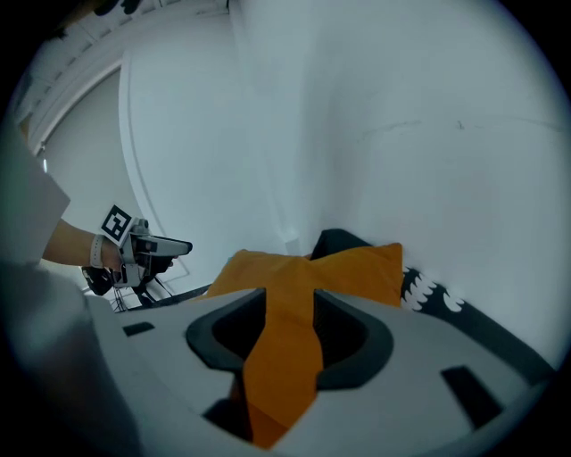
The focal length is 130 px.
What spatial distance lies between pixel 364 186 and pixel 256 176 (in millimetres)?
781

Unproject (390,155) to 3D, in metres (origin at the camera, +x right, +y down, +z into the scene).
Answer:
(0.189, -0.130, 0.198)

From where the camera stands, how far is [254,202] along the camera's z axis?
965 millimetres

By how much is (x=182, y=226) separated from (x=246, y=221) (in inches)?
19.51

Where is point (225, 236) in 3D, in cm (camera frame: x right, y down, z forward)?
(-48.8, 8.6, 99.1)

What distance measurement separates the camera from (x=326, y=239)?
1.512 ft

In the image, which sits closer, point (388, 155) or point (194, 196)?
point (388, 155)

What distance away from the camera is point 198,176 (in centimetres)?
78.4

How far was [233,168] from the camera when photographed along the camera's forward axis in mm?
842

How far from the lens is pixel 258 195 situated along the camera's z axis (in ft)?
3.138

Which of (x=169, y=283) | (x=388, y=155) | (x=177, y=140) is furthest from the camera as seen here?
(x=169, y=283)

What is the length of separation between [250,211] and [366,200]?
32.77 inches

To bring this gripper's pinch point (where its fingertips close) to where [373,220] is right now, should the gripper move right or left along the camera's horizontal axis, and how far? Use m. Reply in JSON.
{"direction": "right", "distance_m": 0.213}

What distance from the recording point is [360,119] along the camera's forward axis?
0.219m

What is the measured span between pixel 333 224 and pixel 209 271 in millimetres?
1129

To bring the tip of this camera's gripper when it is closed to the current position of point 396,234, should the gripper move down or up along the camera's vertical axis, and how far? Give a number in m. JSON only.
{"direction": "up", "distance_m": 0.035}

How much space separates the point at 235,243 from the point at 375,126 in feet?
3.528

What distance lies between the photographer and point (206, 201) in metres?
0.857

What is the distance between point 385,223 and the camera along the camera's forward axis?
0.261 m

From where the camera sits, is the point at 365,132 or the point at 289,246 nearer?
the point at 365,132

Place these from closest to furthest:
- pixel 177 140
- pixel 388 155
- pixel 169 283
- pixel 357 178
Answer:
1. pixel 388 155
2. pixel 357 178
3. pixel 177 140
4. pixel 169 283

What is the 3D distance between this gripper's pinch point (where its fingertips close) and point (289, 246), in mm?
863

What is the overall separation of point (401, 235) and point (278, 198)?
0.796 metres

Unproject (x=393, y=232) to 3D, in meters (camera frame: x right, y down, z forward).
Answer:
(0.228, 0.014, 0.248)

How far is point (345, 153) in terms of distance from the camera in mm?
301

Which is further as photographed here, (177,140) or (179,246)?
(177,140)

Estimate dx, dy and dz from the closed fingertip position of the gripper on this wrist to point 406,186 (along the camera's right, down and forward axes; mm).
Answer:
(218, -124, 84)
